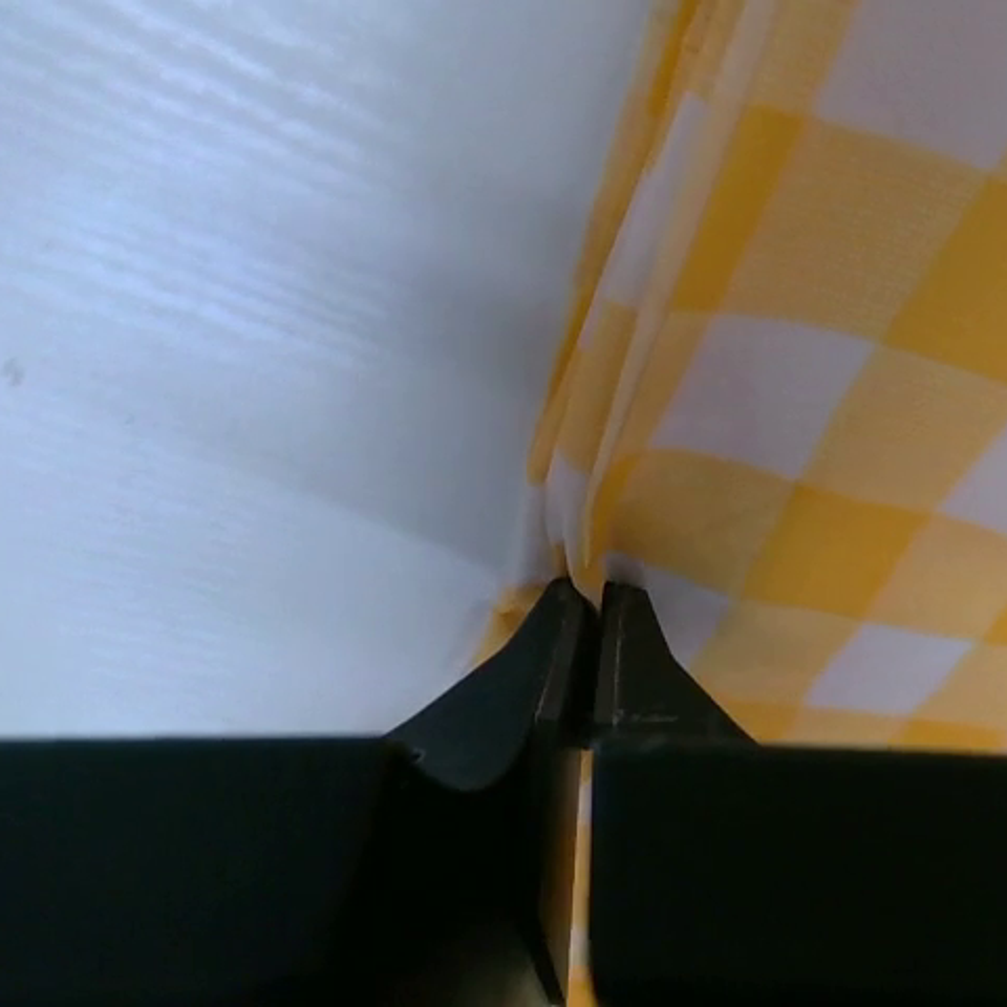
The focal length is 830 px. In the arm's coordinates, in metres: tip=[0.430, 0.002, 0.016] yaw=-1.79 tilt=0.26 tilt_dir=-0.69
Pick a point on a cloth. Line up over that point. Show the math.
Cloth: at (924, 399)
Spot straight below the gripper: (593, 602)
Error right in the image ~ 0.049 m
Error up in the image ~ 0.043 m
Image right, in the arm's axes = (cos(yaw), sin(yaw)) = (cos(-1.79), sin(-1.79)) = (-0.217, -0.976)
Image up, in the arm's axes = (-sin(yaw), cos(yaw)) = (0.976, -0.217)
Move = error right * image right + error up * image up = 0.049 * (-0.217, -0.976) + 0.043 * (0.976, -0.217) = (0.031, -0.057) m
New position = tip + move = (0.430, 0.002) + (0.031, -0.057) = (0.461, -0.055) m
Distance to move = sqrt(0.031**2 + (-0.057)**2) = 0.065 m
Lined up already (within 0.02 m)? 0.065 >= 0.02, so no
